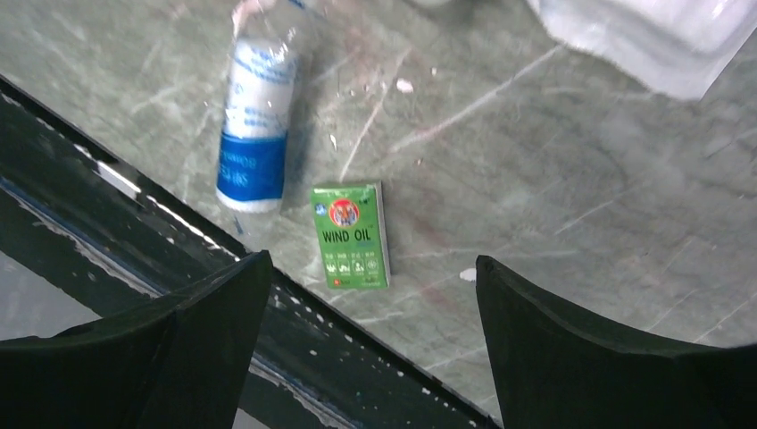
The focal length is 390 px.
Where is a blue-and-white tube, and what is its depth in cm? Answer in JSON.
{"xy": [253, 124], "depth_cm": 17.7}
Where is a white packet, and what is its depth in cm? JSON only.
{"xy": [661, 36], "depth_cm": 14.8}
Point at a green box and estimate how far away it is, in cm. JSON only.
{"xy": [352, 234], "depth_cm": 19.9}
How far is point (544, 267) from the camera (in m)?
0.205
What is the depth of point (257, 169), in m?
0.187
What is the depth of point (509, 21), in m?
0.167
